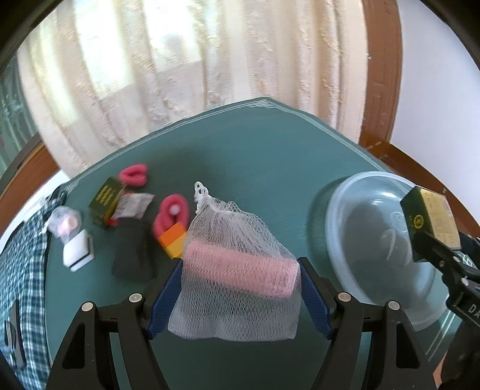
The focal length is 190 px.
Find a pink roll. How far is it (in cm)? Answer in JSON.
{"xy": [270, 277], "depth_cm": 10.2}
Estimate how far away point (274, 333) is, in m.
0.11
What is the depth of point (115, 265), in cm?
20.1
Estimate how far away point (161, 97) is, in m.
0.42
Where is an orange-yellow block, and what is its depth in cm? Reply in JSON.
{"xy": [172, 240], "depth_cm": 19.9}
